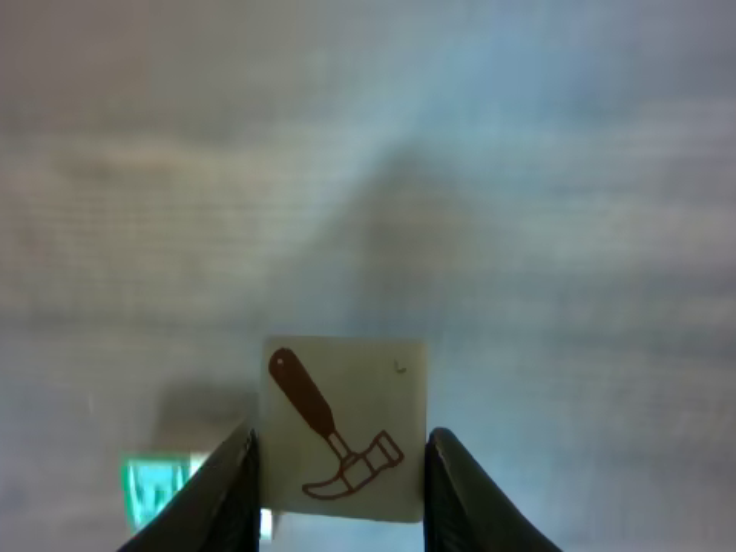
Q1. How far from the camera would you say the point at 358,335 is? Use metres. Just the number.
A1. 0.204

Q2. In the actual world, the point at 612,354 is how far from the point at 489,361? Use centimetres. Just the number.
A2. 4.5

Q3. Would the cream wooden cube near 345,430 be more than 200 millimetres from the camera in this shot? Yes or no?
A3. no

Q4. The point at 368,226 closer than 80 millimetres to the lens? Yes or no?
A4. no

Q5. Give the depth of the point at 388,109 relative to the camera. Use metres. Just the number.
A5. 0.186

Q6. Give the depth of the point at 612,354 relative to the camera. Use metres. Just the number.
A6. 0.191

